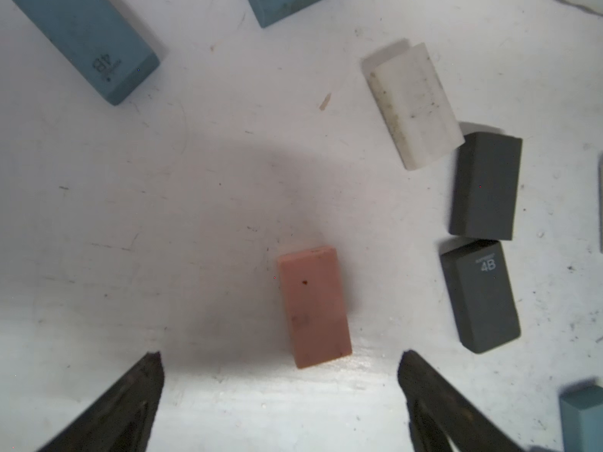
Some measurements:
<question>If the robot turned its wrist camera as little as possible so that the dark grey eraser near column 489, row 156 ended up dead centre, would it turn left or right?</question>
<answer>right</answer>
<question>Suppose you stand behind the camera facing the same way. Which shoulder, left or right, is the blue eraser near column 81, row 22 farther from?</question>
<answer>right</answer>
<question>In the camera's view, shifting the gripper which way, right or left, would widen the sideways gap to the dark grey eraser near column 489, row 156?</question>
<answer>left</answer>
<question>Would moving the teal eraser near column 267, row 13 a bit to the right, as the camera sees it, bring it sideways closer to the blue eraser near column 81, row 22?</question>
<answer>no</answer>
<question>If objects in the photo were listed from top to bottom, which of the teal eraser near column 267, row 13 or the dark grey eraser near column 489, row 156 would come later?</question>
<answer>the dark grey eraser</answer>
